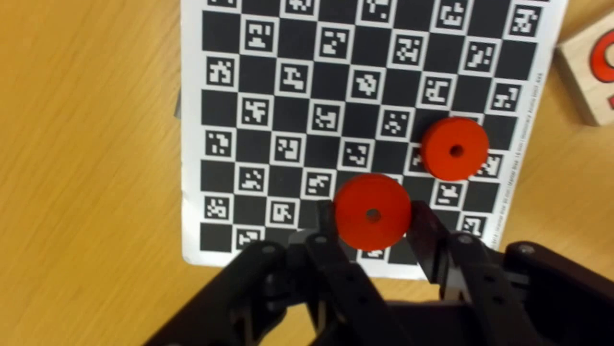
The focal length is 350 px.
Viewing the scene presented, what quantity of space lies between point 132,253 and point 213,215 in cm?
8.0

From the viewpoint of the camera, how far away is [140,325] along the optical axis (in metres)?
0.266

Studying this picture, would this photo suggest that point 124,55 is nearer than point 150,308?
Yes

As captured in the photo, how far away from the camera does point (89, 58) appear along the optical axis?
213 mm

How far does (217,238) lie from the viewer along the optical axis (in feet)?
0.725

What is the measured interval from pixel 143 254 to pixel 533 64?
0.895 feet

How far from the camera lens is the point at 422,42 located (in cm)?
18.9

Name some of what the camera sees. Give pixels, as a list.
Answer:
- orange ring (372, 202)

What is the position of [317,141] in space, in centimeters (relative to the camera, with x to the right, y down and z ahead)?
(0.5, -2.0, 20.4)

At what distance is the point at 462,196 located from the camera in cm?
21.5

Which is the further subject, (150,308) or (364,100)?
(150,308)

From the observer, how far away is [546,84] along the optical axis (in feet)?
0.664

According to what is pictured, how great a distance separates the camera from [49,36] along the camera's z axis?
21.0 cm

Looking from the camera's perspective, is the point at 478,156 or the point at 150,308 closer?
the point at 478,156

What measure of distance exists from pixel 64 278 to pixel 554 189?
0.341 metres

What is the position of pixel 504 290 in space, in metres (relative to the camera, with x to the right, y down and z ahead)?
(0.051, 0.030, 0.092)

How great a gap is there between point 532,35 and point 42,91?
288 millimetres

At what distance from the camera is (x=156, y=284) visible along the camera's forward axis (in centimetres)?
25.5
